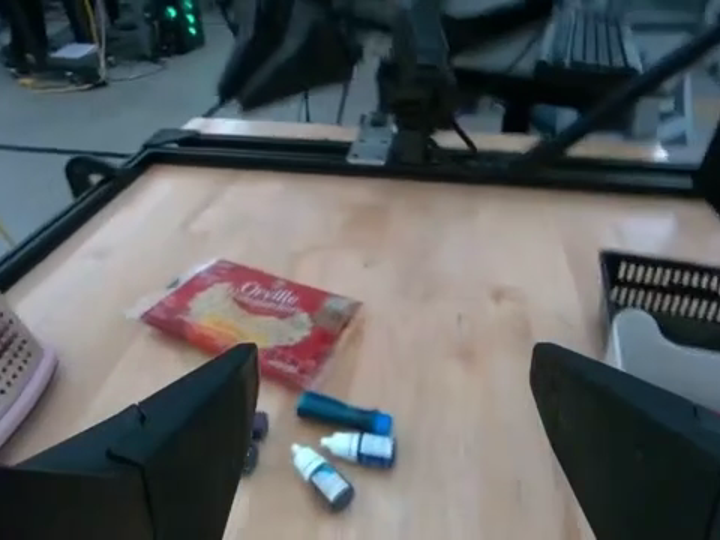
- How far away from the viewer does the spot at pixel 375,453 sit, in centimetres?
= 30.4
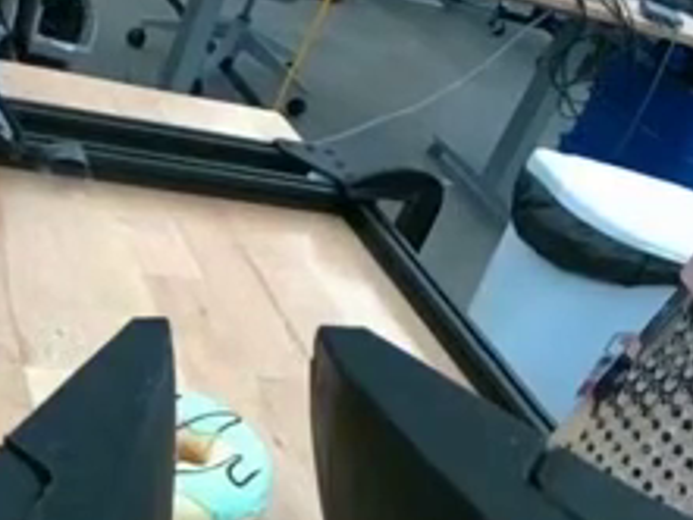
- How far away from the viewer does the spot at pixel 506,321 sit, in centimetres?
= 189.4
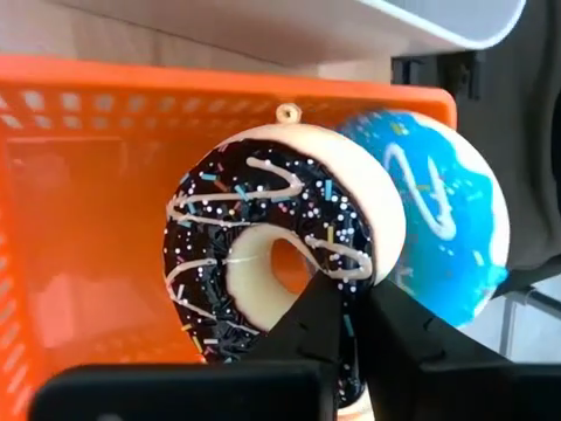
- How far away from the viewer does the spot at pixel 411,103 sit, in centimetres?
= 11.9
